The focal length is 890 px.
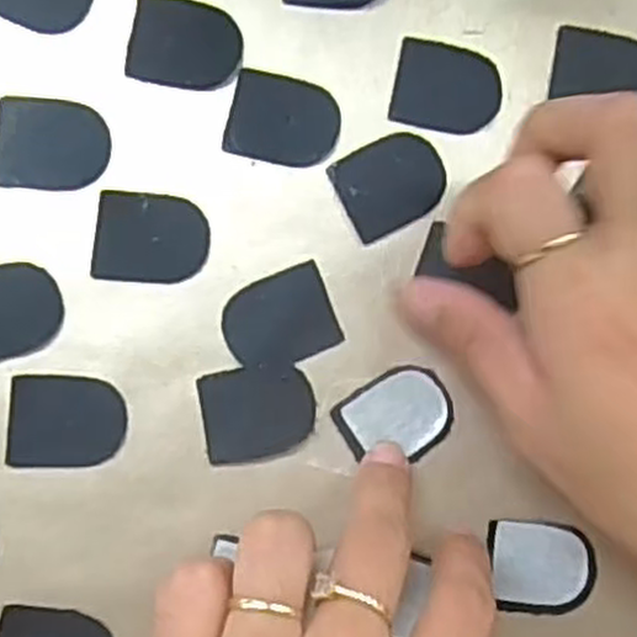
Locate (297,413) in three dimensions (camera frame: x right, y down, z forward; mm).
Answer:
(-6, 29, 273)

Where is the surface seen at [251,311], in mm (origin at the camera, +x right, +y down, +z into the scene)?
(-20, -2, 275)

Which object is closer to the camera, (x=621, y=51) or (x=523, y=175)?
(x=523, y=175)

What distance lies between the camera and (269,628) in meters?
0.21

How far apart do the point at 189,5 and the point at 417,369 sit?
0.439 feet

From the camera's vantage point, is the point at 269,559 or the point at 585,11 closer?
the point at 269,559

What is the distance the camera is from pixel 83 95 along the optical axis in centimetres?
27.3

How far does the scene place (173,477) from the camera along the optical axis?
26.9 cm

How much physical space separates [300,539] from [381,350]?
0.262 feet

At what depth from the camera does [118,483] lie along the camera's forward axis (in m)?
0.27

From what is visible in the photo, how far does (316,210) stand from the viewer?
0.910 ft

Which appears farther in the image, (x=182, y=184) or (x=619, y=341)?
(x=182, y=184)

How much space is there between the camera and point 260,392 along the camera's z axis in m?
0.27

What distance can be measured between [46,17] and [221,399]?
0.13 m

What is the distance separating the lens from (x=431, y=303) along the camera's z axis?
0.26 metres

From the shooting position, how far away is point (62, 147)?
0.27m

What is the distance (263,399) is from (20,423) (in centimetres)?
7.2

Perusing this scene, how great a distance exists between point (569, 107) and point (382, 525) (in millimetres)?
116

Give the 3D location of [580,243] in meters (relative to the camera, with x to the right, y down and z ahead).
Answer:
(0.065, -0.019, 0.222)

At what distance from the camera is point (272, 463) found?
0.27 m

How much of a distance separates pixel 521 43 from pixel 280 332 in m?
0.12
